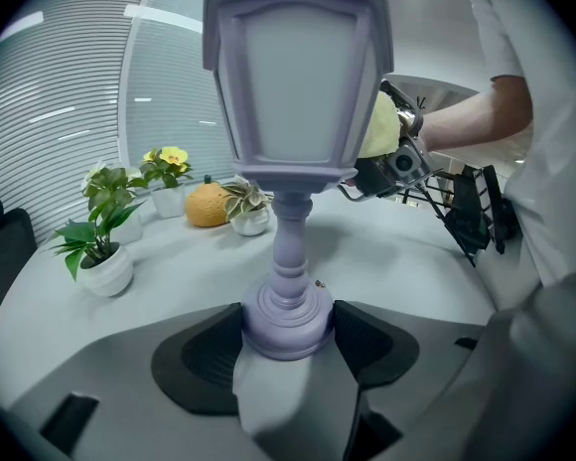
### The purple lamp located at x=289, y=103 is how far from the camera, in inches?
1.2in

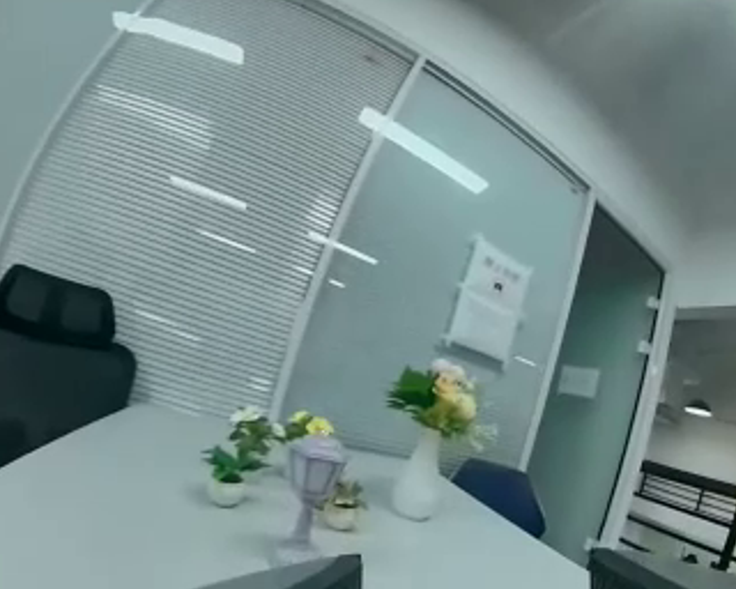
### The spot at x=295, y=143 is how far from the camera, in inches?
52.6in

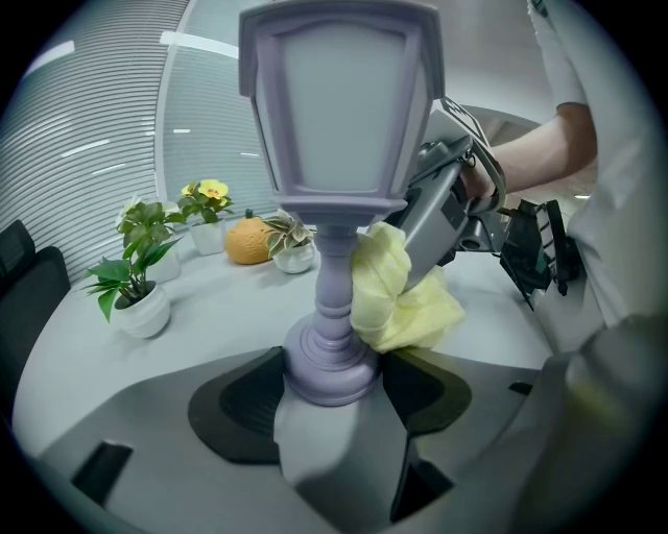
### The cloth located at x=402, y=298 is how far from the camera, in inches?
3.5in

